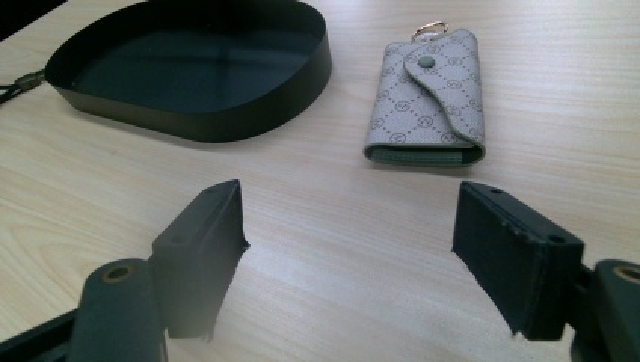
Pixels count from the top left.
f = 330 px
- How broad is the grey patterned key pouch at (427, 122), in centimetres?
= 5.9
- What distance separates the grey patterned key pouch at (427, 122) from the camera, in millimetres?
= 184
